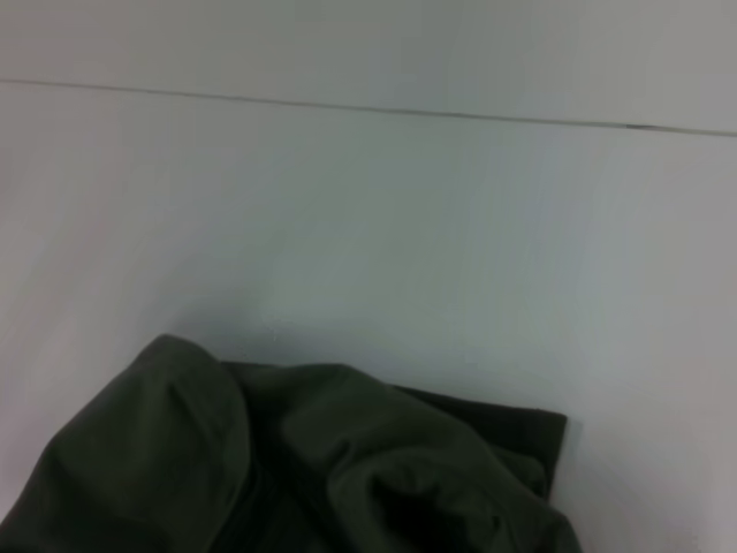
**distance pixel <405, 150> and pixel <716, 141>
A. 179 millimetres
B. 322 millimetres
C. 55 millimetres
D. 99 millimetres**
A

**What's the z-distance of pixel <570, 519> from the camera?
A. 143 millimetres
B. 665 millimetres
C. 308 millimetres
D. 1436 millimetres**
C

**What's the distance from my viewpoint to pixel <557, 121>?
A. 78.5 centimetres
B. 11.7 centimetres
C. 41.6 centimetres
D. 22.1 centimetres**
C

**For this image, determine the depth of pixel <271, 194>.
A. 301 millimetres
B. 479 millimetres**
B

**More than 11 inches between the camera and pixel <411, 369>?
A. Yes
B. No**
A

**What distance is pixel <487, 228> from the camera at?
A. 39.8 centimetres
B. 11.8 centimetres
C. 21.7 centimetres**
A

